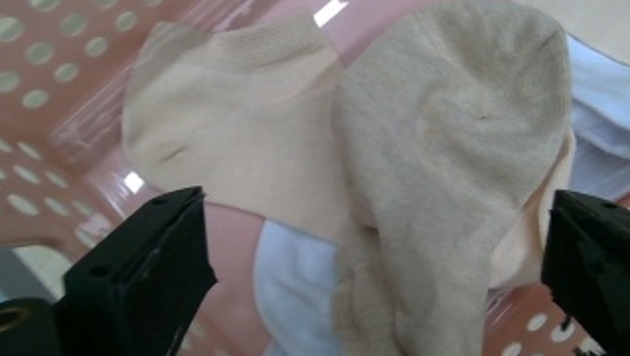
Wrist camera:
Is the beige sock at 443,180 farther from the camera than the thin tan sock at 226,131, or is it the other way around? thin tan sock
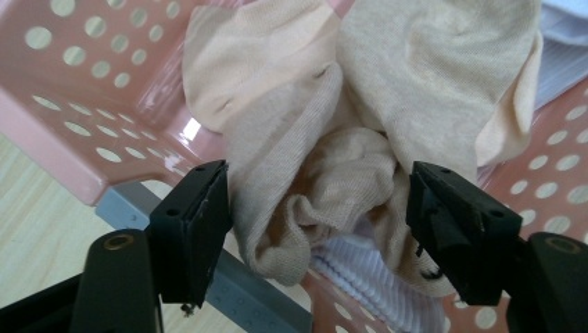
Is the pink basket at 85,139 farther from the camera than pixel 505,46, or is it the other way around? pixel 505,46
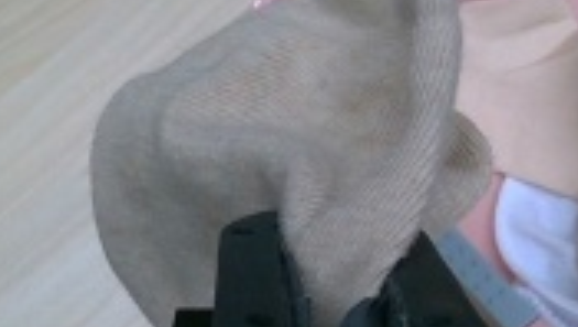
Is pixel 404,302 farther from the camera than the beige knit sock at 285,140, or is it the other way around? beige knit sock at 285,140
